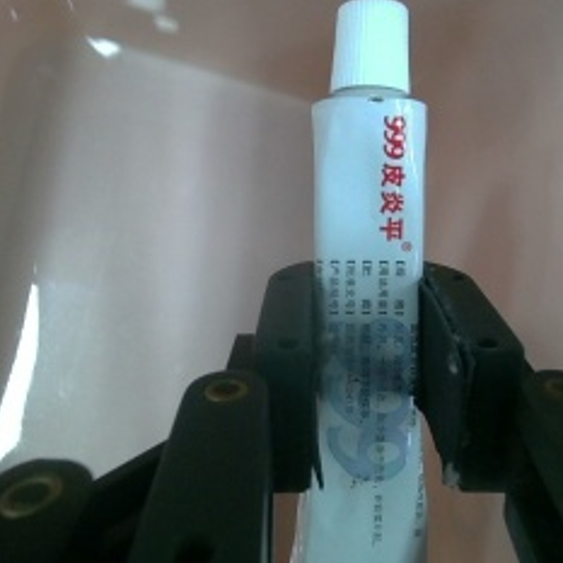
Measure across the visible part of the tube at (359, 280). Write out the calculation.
Real span ≈ 1.9 cm
Opposite edges: (315, 279), (418, 283)
Apparent span = √((418 - 315)² + (283 - 279)²) = 103 px
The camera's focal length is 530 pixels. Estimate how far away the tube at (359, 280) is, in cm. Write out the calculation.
Distance = focal length · real span / apparent span = 530 · 1.9 / 103 = 9.8 cm
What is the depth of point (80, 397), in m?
0.167
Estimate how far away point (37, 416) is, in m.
0.163
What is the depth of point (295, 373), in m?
0.076
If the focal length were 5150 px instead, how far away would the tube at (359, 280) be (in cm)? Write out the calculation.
Distance = focal length · real span / apparent span = 5150 · 1.9 / 103 = 95.0 cm
